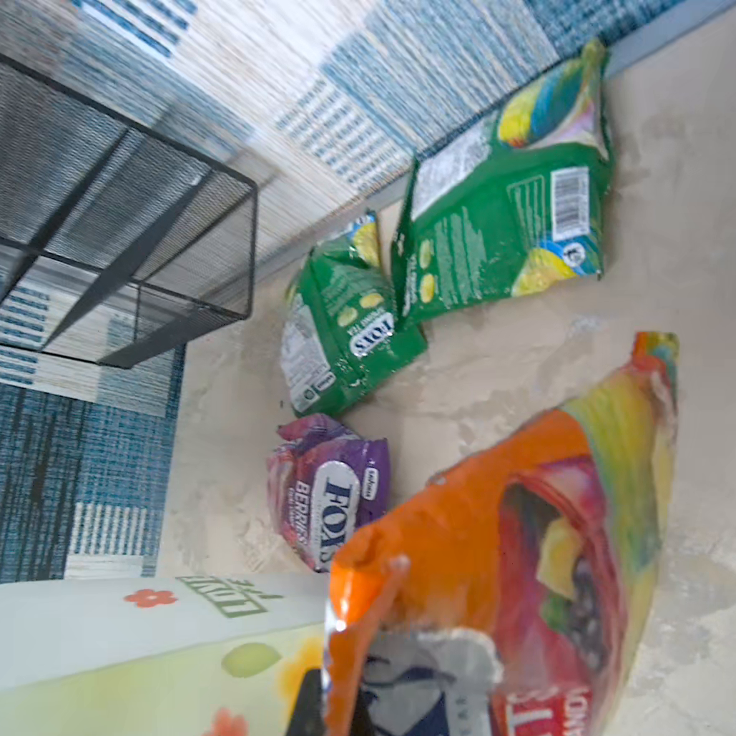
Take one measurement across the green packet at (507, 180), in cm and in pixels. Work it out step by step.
Physical span ≈ 14.1 cm
Edge pixels: (404, 206), (609, 155)
Span in pixels = √((609 - 404)² + (206 - 155)²) = 211 px
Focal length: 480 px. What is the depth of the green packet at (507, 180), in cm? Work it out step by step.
Depth = focal length × physical span / span in pixels = 480 × 14.1 / 211 = 32.1 cm
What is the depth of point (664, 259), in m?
0.249
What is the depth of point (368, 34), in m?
0.330
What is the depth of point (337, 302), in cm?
39.9
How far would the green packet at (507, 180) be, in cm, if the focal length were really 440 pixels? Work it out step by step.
Depth = focal length × physical span / span in pixels = 440 × 14.1 / 211 = 29.4 cm
